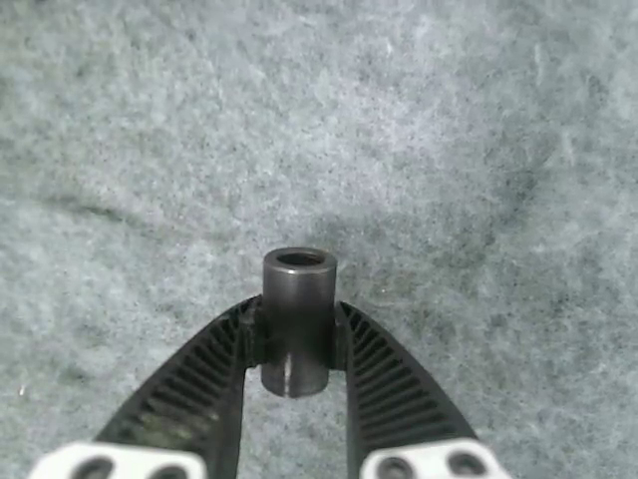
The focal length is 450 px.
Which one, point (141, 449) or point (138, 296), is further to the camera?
point (138, 296)

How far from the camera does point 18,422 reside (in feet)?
0.47

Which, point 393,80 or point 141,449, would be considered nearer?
point 141,449

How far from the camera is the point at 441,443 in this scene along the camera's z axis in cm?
7.6

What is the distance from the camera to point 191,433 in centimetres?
7.9

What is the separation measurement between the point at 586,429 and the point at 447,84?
0.12 meters

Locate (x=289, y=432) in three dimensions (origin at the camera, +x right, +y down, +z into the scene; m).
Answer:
(-0.008, 0.062, 0.144)

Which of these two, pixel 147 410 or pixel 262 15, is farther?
pixel 262 15

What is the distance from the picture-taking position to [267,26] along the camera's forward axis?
14.3 centimetres

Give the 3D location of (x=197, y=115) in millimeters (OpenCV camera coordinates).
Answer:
(-37, -38, 143)

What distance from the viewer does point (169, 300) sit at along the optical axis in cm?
14.3

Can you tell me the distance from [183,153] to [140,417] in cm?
8.6

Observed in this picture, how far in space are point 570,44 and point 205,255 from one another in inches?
5.30

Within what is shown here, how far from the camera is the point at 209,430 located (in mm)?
80

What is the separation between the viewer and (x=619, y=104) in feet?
0.48

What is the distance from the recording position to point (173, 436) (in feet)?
0.25

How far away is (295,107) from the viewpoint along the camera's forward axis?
14.4 cm

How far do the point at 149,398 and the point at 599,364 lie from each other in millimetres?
137

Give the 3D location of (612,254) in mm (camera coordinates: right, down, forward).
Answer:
(95, 6, 145)

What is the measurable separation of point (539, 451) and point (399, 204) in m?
0.09
